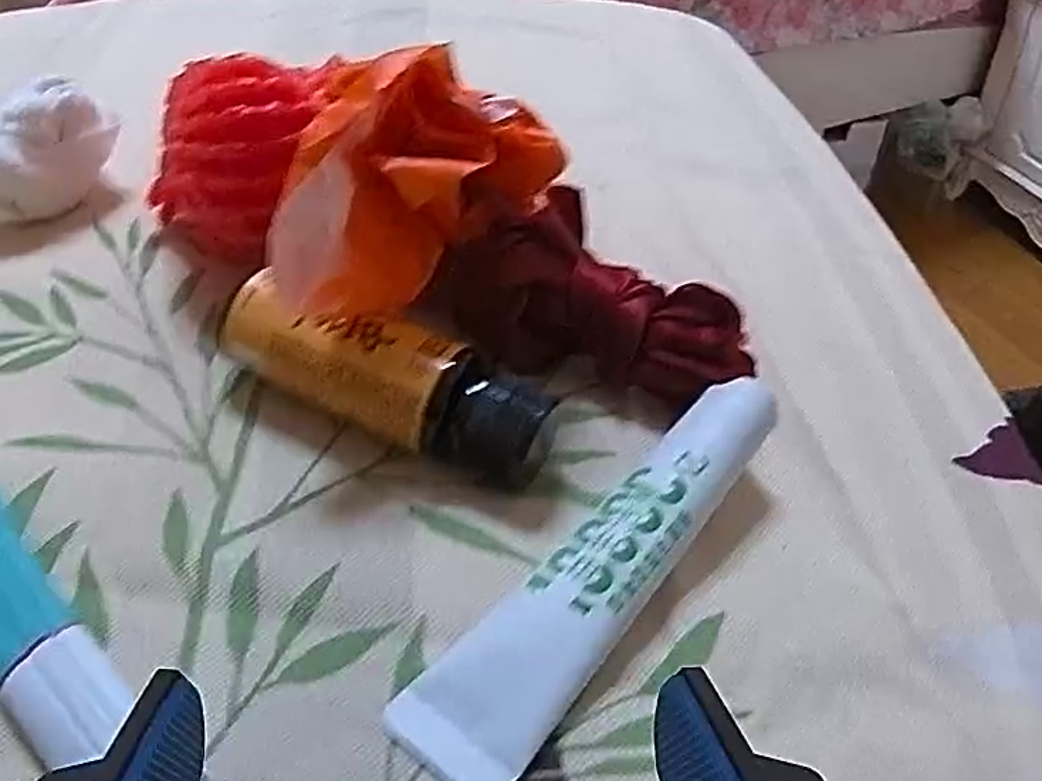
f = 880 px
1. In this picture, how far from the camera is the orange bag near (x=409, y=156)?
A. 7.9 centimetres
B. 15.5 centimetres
B. 15.5 centimetres
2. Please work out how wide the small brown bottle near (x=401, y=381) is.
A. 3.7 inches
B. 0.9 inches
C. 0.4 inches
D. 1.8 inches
B. 0.9 inches
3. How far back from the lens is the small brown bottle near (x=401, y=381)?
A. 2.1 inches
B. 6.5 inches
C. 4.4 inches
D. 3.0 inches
B. 6.5 inches
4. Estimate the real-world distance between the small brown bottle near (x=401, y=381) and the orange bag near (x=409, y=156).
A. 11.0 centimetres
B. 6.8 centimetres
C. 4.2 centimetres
C. 4.2 centimetres
